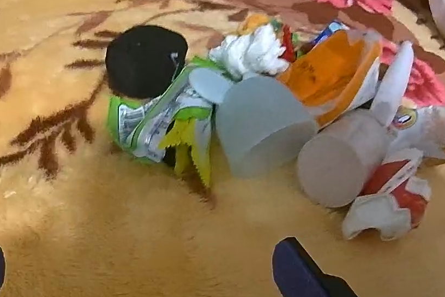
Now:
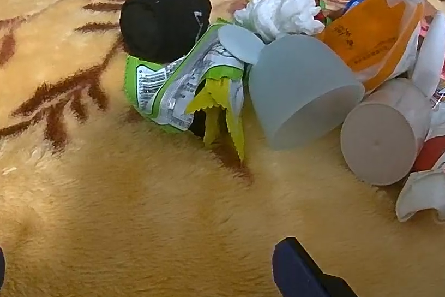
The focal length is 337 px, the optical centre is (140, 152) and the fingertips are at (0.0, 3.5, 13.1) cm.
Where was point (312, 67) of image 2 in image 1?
[270, 107]
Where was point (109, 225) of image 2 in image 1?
[94, 241]
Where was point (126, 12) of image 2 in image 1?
[110, 52]
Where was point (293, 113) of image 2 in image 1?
[253, 146]
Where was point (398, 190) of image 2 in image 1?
[346, 212]
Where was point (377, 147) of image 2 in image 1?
[328, 175]
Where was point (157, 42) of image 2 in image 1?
[137, 83]
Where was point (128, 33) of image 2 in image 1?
[112, 72]
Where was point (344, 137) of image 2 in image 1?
[300, 166]
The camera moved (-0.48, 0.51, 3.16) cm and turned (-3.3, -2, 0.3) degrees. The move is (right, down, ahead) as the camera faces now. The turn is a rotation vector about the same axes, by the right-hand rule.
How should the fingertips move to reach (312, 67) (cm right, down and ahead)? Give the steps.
Match in image 1: (270, 107)
Lens distortion: too large to triangulate
Depth ≈ 14.7 cm
Right of the camera ≈ 8.4 cm
Down from the camera ≈ -4.2 cm
From the fingertips = (right, down, depth) - fingertips = (8.4, -4.2, 14.7) - (0.0, 3.5, 13.1) = (8.4, -7.7, 1.6) cm
Between the fingers? no
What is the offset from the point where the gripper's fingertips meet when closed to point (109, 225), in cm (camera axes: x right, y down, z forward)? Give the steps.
Match in image 1: (94, 241)
Lens distortion: small
With the camera's turn undone = (94, 241) rotated by (3.3, 2, -0.3) degrees = (107, 220)
Disparity in y = 220 - 225 = -5 px, too small to triangulate
Depth ≈ 14.3 cm
Right of the camera = (x - centre x) · depth / focal length = (109 - 140) · 14.3 / 337 = -1.3 cm
Down from the camera = (y - centre y) · depth / focal length = (225 - 152) · 14.3 / 337 = 3.1 cm
From the fingertips = (right, down, depth) - fingertips = (-1.3, 3.1, 14.3) - (0.0, 3.5, 13.1) = (-1.3, -0.4, 1.2) cm
Between the fingers? maybe
